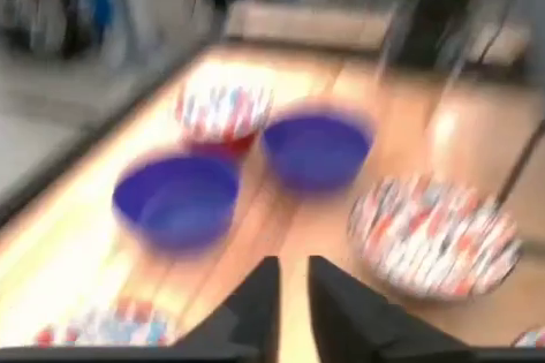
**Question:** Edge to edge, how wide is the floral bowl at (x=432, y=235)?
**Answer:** 0.119 meters

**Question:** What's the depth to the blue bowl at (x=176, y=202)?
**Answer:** 0.389 meters

